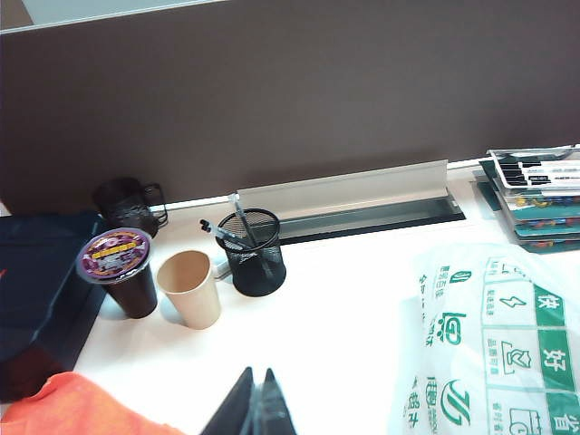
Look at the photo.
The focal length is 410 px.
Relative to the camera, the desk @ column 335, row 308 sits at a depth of 572 millimetres.
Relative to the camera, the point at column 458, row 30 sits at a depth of 594 millimetres.
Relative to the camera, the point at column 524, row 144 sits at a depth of 742 millimetres.
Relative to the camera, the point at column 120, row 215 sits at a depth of 668 millimetres.
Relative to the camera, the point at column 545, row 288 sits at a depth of 370 millimetres.
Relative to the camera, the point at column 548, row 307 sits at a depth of 350 millimetres.
